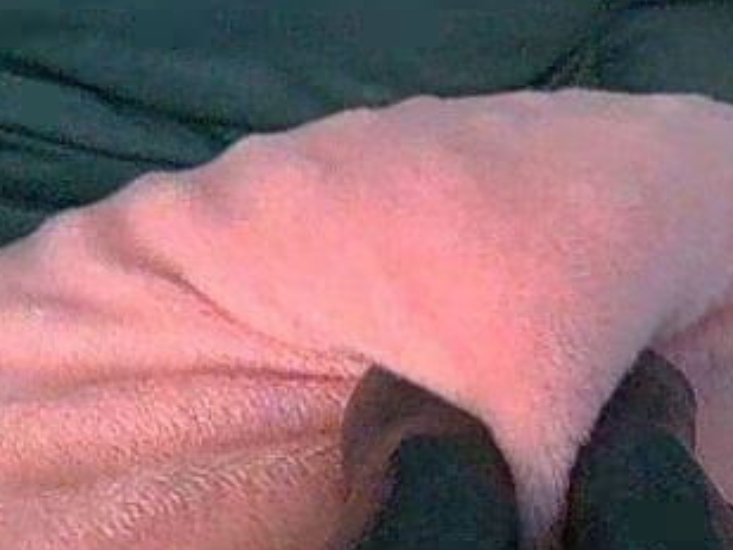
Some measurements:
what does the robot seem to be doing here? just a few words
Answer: gripping a piece of pink fabric
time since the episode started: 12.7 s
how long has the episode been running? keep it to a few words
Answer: 12.7 seconds
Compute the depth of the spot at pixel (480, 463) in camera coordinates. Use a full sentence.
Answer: The spot at pixel (480, 463) sits 2.9 inches from the camera.
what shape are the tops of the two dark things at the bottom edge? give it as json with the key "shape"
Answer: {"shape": "rounded"}
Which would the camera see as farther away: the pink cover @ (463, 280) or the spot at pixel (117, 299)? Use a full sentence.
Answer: Given the pink cover @ (463, 280) and the spot at pixel (117, 299), the farther one from the lens is the spot at pixel (117, 299).
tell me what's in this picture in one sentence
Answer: a soft, fuzzy pink fabric is bunched up between two dark gripper fingers, with a dark greenish wrinkled cloth-like surface behind it.
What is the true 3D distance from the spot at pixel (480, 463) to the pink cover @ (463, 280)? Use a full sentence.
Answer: Taking depth into account, the spot at pixel (480, 463) and the pink cover @ (463, 280) are 0.9 inches apart.
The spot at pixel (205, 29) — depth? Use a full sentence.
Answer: The camera is separated from the spot at pixel (205, 29) by 19.0 inches.
